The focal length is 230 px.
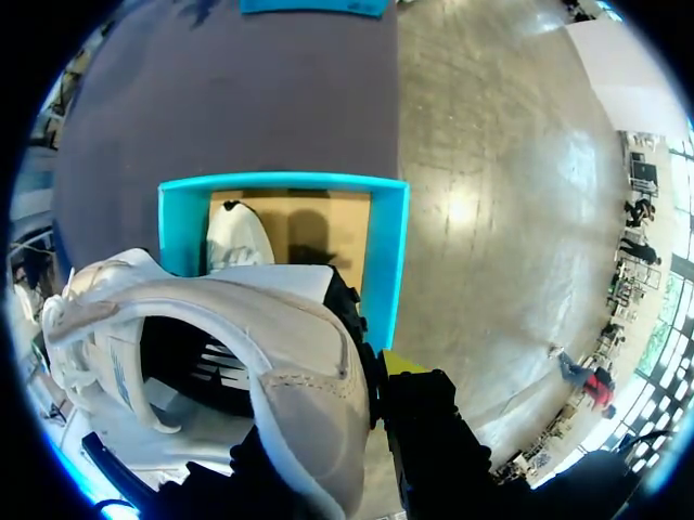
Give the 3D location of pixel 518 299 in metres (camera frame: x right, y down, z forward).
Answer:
(1.476, 0.313, 1.776)

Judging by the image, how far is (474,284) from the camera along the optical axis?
154.9 cm

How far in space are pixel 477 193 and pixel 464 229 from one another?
26.9 centimetres

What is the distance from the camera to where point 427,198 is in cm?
127.4

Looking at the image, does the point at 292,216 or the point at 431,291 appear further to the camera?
the point at 431,291

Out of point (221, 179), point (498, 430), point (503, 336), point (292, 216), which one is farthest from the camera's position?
point (498, 430)

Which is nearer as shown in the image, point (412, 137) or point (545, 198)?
point (412, 137)

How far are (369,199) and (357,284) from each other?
0.496ft

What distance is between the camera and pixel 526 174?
1423 mm

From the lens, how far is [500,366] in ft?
6.622

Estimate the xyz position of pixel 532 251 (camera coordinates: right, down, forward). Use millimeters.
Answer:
(1564, -134, 1669)

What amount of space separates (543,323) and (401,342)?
2.046 m

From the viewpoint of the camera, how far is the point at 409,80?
102.6 centimetres

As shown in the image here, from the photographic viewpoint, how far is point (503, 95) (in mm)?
1177

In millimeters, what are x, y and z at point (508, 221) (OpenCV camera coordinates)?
(1125, -347, 1485)

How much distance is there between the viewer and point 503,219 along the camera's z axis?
4.814 ft

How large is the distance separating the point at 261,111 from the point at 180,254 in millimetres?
260

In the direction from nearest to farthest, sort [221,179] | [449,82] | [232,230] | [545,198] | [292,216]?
[221,179] < [232,230] < [292,216] < [449,82] < [545,198]

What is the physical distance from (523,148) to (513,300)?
1.346 meters

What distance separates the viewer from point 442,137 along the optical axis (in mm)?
1179

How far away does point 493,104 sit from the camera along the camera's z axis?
1.184 meters

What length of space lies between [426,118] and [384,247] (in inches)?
48.57

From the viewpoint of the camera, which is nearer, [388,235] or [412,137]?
[388,235]
